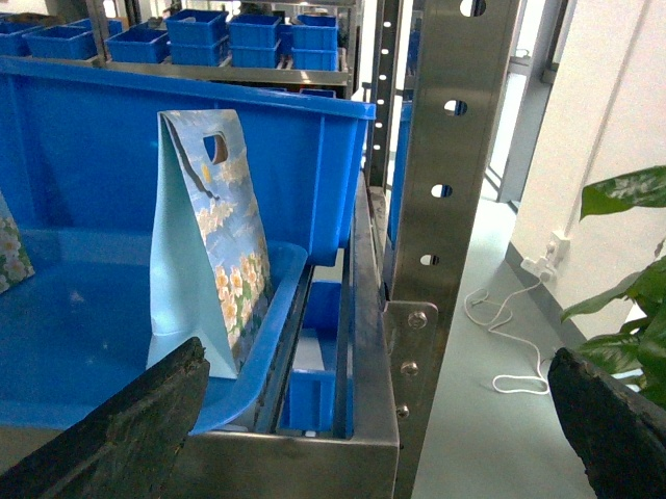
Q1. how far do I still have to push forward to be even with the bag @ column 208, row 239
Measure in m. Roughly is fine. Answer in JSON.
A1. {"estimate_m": 0.13}

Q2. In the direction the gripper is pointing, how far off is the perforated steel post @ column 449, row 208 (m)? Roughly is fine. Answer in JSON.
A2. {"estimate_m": 0.16}

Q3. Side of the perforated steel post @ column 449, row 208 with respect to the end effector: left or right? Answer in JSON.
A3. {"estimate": "right"}

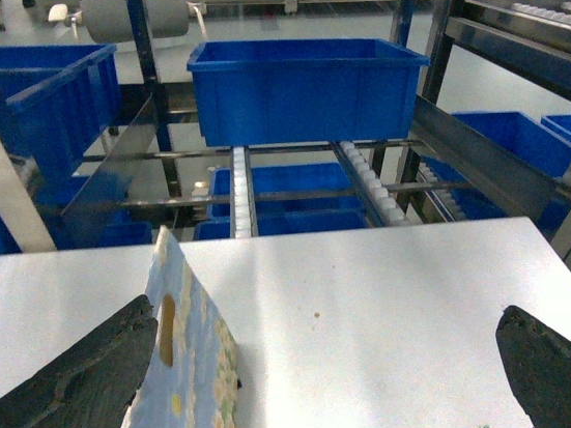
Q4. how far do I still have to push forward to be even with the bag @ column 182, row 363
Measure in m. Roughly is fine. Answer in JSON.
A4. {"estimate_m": 0.08}

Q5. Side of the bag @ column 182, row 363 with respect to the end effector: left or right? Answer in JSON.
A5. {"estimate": "left"}

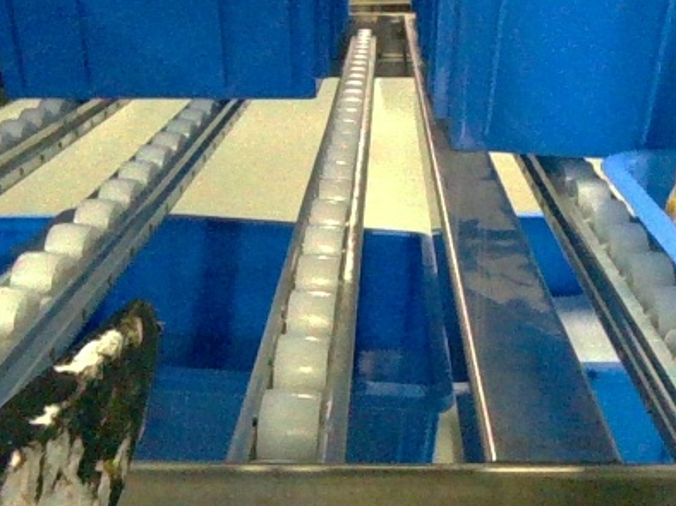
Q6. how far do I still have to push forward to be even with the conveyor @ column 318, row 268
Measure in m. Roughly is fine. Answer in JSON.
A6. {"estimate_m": 0.21}

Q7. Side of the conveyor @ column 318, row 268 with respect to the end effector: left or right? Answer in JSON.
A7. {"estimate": "left"}

